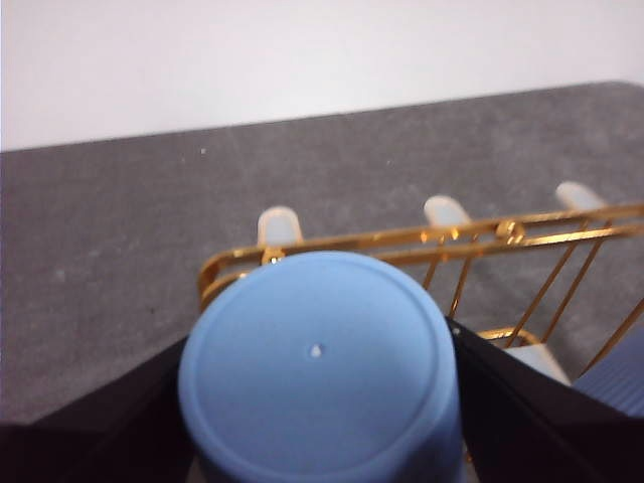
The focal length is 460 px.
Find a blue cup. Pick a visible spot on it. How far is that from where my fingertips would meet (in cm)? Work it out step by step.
Where the fingertips would meet: pixel (329, 334), depth ≈ 13.3 cm
Blue cup: pixel (318, 369), depth ≈ 8.9 cm
Forward = object depth - fingertip depth = 8.9 - 13.3 = -4.4 cm
Right of the fingertips ≈ -0.2 cm
Down from the fingertips ≈ -0.2 cm
Distance = √(forward² + right² + down²) = √((-4.4)² + (-0.2)² + (-0.2)²) = 4.4 cm
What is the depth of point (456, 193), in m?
0.515
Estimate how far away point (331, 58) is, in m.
0.560
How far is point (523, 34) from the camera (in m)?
0.625
